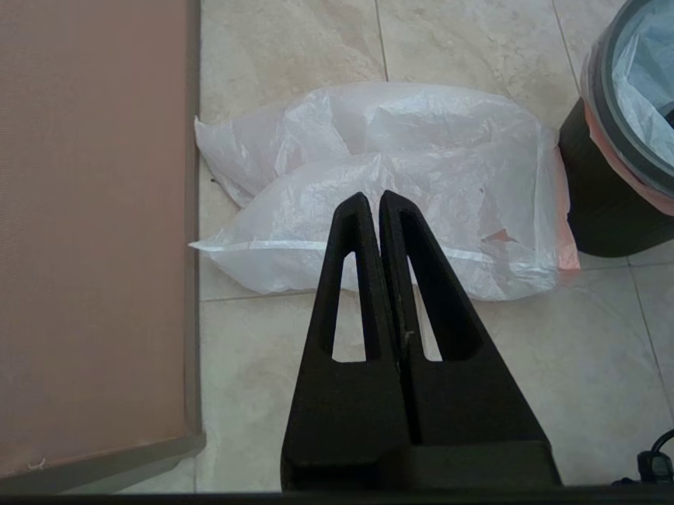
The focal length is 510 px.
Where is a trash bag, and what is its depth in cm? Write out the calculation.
Pixel: (445, 144)
Edge pixels: (221, 184), (567, 195)
Span in the image = √((567 − 221)² + (195 − 184)²) = 346 px
Actual span ≈ 45.5 cm
Depth = focal length × actual span / span in the image = 510 × 45.5 / 346 = 67.1 cm
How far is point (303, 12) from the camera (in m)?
0.90
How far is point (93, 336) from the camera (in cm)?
45.0
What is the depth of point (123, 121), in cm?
55.0
